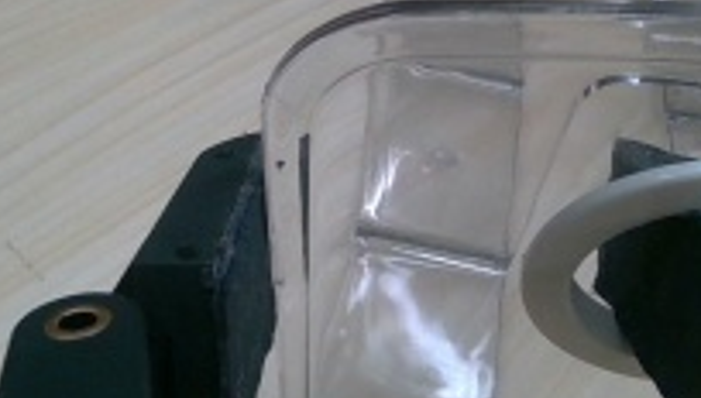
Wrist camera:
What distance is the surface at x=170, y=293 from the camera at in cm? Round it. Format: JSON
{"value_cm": 7}
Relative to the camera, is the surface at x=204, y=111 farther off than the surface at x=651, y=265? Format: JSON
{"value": true}
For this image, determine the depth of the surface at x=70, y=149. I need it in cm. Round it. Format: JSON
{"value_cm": 25}
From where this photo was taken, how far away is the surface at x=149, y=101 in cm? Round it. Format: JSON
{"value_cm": 27}
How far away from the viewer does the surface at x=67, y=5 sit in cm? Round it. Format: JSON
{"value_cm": 30}
